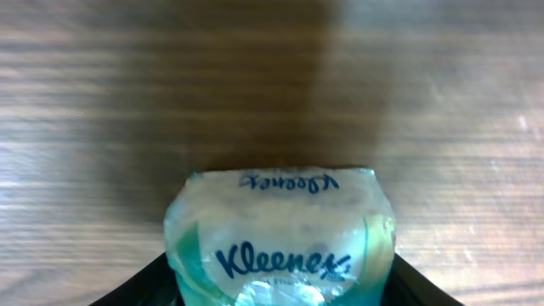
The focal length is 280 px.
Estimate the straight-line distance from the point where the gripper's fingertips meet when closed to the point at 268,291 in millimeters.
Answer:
31

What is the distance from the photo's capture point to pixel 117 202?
0.283 feet

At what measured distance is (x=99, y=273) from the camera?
10.3 cm

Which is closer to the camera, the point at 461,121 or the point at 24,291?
the point at 461,121

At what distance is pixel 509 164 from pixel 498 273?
5.1 cm

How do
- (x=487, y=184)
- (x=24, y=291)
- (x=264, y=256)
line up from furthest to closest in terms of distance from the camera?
(x=24, y=291) > (x=487, y=184) > (x=264, y=256)

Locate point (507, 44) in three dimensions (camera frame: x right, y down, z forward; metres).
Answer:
(0.054, -0.025, 0.063)

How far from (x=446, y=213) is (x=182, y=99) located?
8.8 centimetres

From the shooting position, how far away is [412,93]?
0.07 metres

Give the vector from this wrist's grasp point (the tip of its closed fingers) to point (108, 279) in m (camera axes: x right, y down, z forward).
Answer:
(-0.062, 0.014, 0.009)

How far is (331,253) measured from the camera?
0.06m

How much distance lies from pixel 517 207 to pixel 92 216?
13.7 centimetres

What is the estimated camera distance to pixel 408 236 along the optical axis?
0.308ft

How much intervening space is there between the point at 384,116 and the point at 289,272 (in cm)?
4.6

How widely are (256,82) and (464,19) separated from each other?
4.9 cm

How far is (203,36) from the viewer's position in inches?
2.46

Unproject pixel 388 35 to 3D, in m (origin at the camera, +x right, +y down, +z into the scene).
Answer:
(0.026, -0.027, 0.062)

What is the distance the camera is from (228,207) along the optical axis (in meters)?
0.07

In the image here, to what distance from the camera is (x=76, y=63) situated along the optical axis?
6.5cm

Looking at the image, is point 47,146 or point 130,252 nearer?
point 47,146

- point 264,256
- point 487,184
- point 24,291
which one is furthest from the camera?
point 24,291

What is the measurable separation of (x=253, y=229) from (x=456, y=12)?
0.07m

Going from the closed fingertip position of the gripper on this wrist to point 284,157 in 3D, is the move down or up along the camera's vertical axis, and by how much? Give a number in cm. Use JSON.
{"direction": "up", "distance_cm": 3.3}

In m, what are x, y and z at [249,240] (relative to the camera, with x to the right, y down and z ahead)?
(-0.005, 0.020, 0.063)

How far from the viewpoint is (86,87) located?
6.8 cm

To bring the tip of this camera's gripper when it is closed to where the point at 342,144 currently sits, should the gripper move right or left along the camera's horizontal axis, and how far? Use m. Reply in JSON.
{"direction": "right", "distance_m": 0.020}

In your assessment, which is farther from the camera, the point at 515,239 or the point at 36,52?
the point at 515,239
